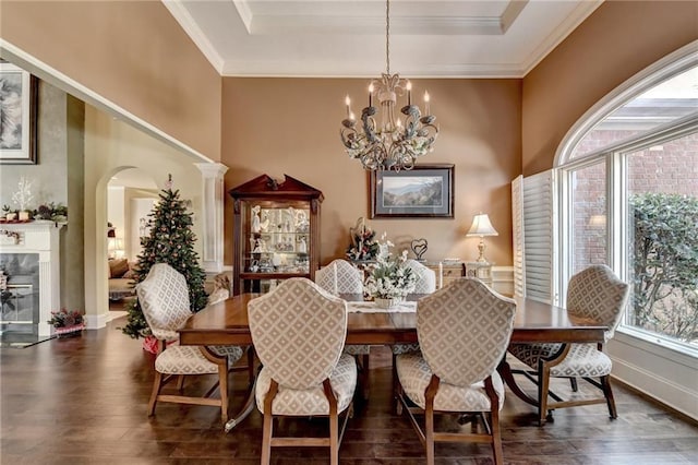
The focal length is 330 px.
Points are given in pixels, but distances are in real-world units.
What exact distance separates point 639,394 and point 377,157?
2.96 meters

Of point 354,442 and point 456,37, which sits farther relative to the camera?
point 456,37

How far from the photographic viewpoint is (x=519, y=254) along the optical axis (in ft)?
14.3

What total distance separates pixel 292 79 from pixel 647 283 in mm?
4626

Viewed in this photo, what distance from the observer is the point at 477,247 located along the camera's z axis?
4.60m

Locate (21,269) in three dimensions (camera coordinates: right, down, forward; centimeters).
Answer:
(-452, 50, 454)

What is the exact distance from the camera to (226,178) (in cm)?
461

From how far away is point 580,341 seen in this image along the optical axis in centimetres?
205

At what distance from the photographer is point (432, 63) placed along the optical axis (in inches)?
176

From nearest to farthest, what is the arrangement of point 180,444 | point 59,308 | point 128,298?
point 180,444 < point 59,308 < point 128,298

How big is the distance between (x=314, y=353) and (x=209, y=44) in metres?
4.09

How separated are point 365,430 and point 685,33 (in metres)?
3.64

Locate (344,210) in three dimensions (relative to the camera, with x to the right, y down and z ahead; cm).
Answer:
(-7, -31, 459)

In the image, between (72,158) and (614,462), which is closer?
(614,462)

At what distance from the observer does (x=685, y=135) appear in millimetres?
2543

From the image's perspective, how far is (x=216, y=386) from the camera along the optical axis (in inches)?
109

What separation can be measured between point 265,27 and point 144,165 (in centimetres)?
260

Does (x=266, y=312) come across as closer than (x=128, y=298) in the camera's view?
Yes

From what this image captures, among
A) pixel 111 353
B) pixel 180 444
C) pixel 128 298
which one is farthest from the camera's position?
pixel 128 298

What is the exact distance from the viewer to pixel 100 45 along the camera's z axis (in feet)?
7.95

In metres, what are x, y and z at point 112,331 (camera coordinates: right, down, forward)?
(-3.35, 1.40, 4.67)

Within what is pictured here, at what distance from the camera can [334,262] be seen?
3.41m

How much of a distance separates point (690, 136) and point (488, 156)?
2.20 metres
